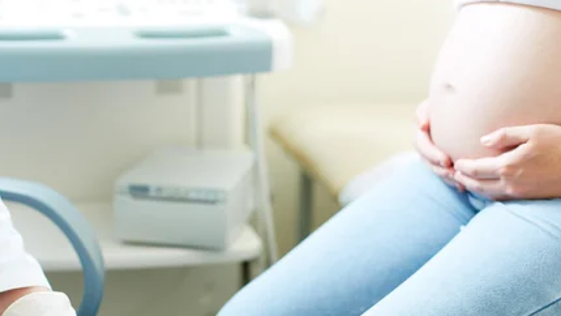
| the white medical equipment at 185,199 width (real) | 0.2 m |
